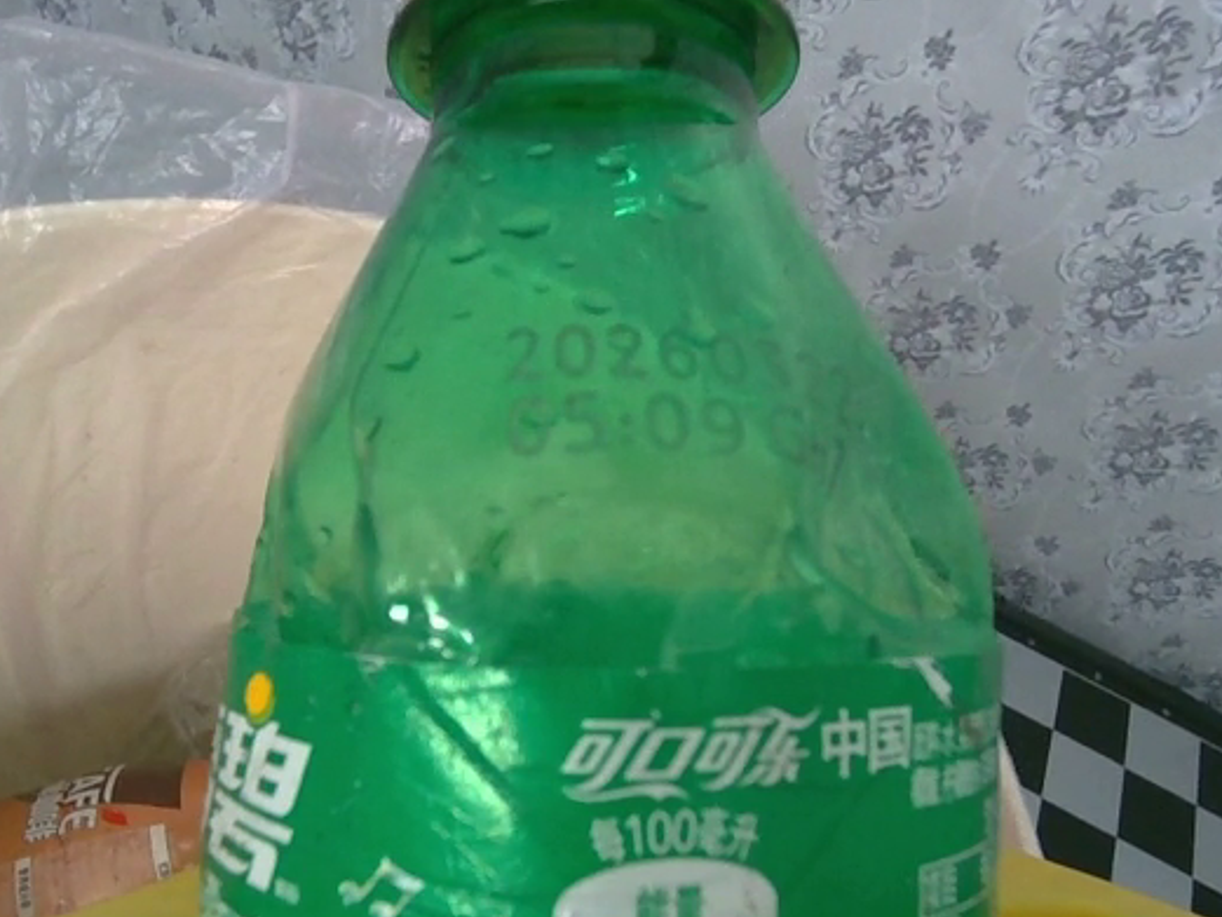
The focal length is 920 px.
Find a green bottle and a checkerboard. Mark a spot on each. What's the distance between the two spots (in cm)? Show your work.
Green bottle: at (608, 744), depth ~ 4.9 cm
Checkerboard: at (1155, 796), depth ~ 45.7 cm
Offset across the image ~ 31.2 cm
Depth offset = 45.7 - 4.9 = 40.8 cm
Total distance = sqrt(offset across the image**2 + depth offset**2) = sqrt(31.2**2 + 40.8**2) = 51.4 cm
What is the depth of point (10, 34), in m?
0.161
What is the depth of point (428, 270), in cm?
6.7
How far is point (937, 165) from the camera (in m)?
0.370
